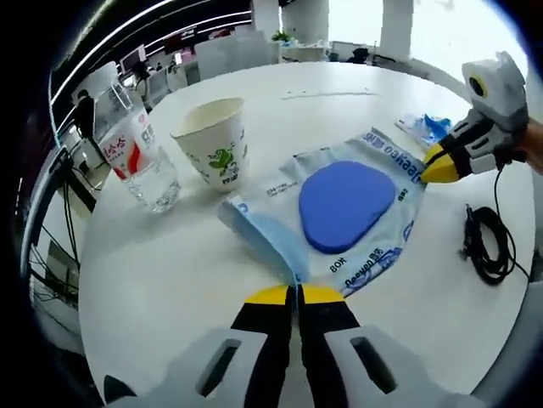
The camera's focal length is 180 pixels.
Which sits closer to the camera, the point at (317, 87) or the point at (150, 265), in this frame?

the point at (150, 265)

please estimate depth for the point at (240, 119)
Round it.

14cm

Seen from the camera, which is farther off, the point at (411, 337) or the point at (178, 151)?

the point at (178, 151)

